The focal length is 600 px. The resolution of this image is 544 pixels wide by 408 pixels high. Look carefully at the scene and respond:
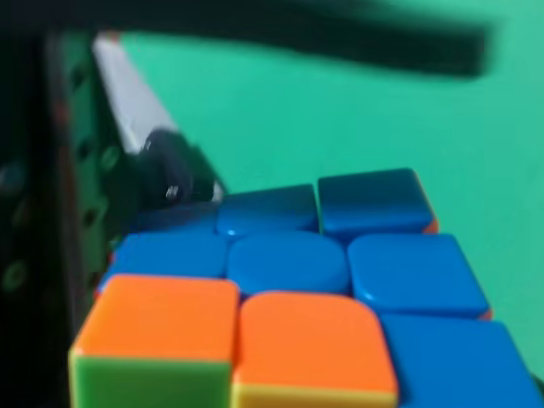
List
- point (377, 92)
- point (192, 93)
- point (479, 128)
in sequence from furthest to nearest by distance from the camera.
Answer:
point (192, 93) → point (377, 92) → point (479, 128)

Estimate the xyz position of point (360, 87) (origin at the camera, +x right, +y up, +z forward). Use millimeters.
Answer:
(69, 90, 464)

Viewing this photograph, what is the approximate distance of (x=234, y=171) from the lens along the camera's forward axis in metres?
0.55

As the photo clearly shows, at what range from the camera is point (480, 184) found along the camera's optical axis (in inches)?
15.29

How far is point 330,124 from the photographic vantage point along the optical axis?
0.48m

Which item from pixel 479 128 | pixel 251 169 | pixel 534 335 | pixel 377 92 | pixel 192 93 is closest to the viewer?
pixel 534 335

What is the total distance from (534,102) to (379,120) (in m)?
0.11

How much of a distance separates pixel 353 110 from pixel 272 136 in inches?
3.37

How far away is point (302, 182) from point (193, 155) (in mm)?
151

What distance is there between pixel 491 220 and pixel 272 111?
22.1 centimetres

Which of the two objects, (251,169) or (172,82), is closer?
(251,169)

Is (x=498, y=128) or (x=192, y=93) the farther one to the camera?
(x=192, y=93)

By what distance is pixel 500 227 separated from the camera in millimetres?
375

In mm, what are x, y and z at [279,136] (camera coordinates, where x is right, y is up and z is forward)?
(7, 59, 517)

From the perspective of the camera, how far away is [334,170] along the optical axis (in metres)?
0.47

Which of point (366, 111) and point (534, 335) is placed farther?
point (366, 111)

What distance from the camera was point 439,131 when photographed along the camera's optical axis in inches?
16.25

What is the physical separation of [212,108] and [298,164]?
0.439 ft

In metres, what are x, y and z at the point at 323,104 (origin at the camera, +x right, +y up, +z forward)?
(0.042, 0.081, 0.488)

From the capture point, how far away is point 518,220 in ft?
1.21

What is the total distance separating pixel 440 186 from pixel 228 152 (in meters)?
0.22

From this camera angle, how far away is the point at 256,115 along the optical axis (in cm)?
54.2

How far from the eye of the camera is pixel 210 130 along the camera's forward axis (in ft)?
1.92
